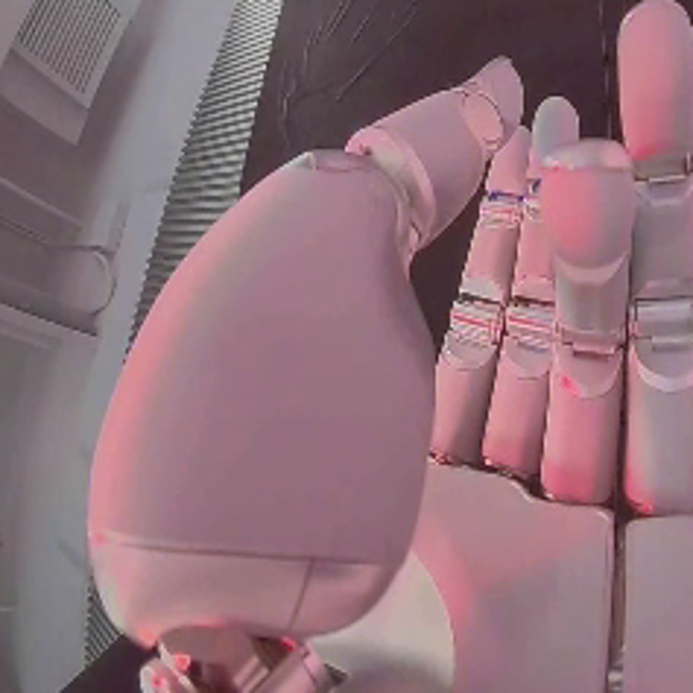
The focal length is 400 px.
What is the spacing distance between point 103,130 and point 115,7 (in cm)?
47.9

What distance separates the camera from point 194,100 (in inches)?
54.44

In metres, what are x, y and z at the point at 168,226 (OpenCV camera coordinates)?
(-0.629, -0.308, 1.301)

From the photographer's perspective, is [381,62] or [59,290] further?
[59,290]

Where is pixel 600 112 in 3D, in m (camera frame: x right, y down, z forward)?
(0.465, -0.329, 0.572)

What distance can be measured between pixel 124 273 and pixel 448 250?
1.272 metres

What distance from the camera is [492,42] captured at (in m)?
0.711

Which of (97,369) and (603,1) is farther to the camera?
(97,369)

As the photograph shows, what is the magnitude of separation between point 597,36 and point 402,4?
0.527 m

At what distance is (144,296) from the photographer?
4.266 feet

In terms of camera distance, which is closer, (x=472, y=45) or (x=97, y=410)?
(x=472, y=45)

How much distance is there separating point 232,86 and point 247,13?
1.032 ft

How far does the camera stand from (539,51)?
64.9 centimetres

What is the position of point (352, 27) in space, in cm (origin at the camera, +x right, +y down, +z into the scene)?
(-0.1, -70.5, 95.8)

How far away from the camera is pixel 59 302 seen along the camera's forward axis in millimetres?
1562

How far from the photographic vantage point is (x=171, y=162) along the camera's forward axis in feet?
4.536

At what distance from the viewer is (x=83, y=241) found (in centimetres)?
160.9

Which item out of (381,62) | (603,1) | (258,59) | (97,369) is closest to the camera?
(603,1)

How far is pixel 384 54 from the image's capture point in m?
0.876

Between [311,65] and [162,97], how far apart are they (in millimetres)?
925

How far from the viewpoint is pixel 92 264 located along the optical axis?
152.2 centimetres

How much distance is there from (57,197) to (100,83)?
47.5 cm

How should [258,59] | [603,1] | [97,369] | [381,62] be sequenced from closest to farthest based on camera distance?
[603,1]
[381,62]
[258,59]
[97,369]
